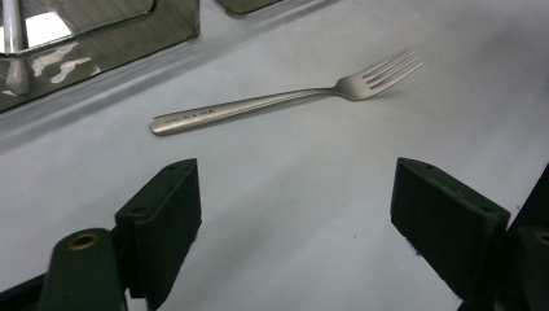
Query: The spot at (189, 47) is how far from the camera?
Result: 20.4 centimeters
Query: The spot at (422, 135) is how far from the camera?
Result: 20.8 centimeters
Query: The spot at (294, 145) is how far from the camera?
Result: 18.2 centimeters
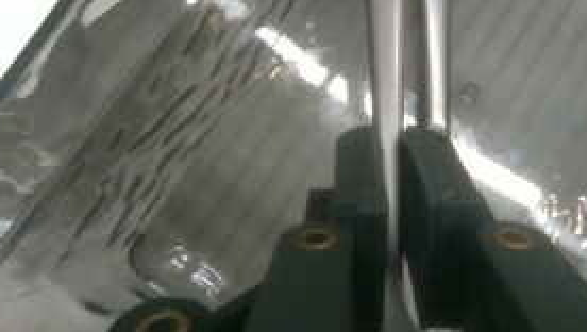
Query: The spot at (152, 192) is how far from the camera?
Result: 16.2 centimeters
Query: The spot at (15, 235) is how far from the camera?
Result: 10.4 centimeters
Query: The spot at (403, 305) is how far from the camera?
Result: 8.7 centimeters
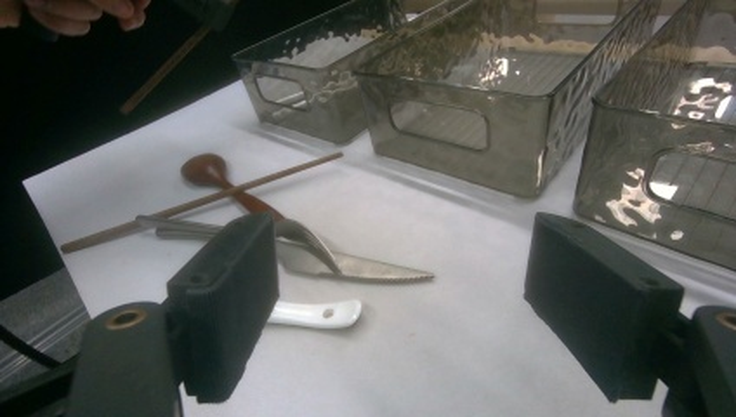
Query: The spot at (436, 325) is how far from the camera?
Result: 20.1 centimeters
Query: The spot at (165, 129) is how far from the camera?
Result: 48.5 centimeters
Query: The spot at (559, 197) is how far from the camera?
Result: 25.5 centimeters
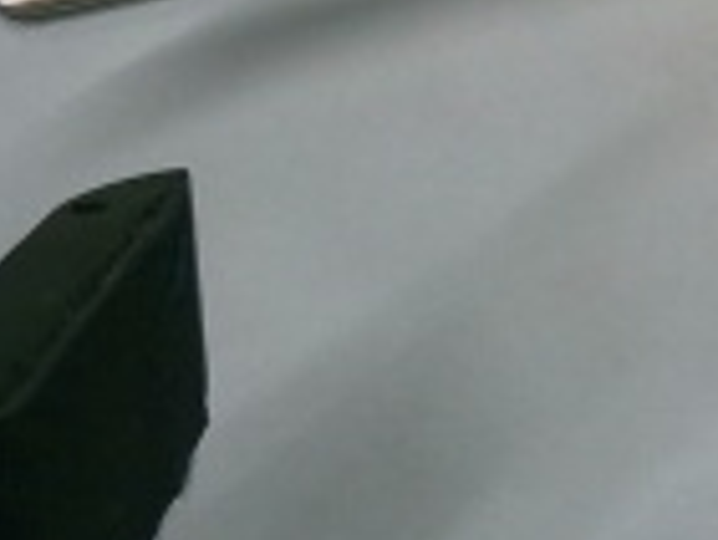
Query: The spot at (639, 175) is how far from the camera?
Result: 16.4 centimeters
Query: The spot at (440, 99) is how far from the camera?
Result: 16.5 centimeters
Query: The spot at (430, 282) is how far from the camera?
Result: 15.5 centimeters
